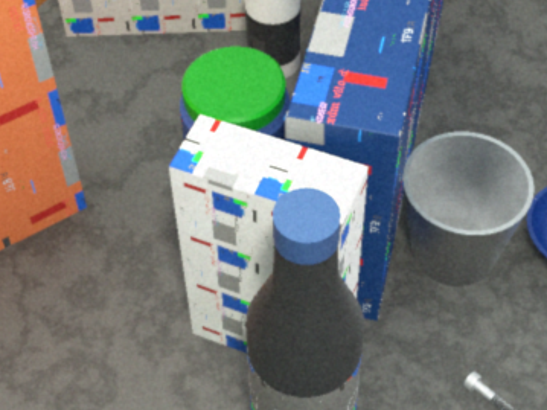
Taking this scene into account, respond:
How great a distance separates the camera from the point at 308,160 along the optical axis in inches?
21.48

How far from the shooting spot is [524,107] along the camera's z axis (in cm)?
79.9

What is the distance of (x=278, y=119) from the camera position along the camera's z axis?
0.64 meters

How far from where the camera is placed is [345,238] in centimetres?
54.4

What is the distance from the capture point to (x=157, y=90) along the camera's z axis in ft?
2.67

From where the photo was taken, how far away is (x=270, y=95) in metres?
0.63

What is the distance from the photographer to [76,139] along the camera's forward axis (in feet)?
2.58
